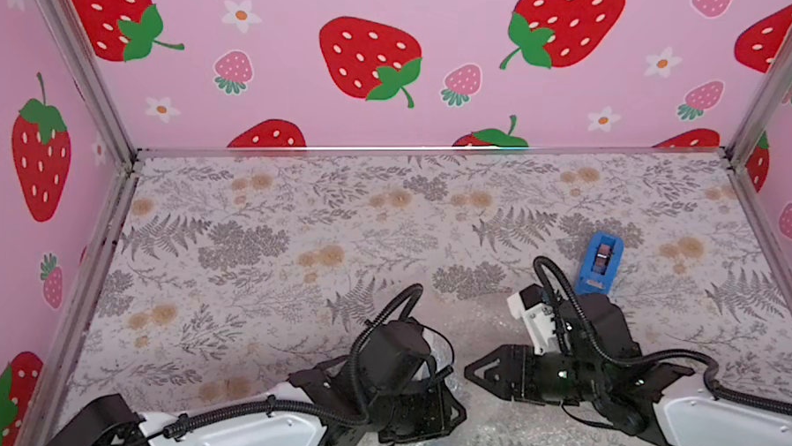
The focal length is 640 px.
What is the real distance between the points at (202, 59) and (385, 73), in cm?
31.9
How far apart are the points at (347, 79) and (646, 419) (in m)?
0.757
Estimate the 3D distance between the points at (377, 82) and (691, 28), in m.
0.540
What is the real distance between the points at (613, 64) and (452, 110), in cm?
29.4
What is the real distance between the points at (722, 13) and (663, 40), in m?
0.095
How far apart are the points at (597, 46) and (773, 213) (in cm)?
45.9
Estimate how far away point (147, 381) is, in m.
0.947
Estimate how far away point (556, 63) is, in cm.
113.3
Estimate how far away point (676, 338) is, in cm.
99.0
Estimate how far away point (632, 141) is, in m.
1.276
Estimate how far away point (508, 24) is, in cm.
107.5
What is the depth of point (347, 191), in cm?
118.4
